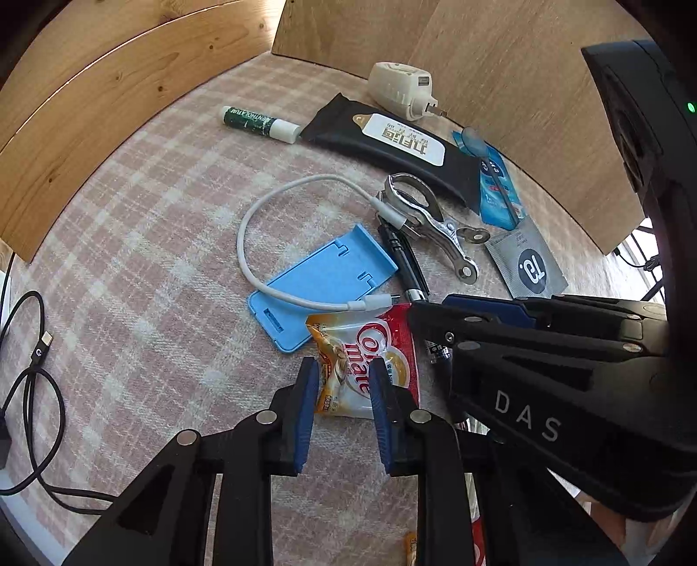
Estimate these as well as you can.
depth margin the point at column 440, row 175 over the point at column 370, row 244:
1.1 in
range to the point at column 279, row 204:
6.0 in
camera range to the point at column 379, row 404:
3.5 in
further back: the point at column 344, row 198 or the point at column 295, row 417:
The point at column 344, row 198
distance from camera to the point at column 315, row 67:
8.9 in
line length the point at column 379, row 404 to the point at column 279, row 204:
4.8 in
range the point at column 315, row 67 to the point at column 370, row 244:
10.0 in
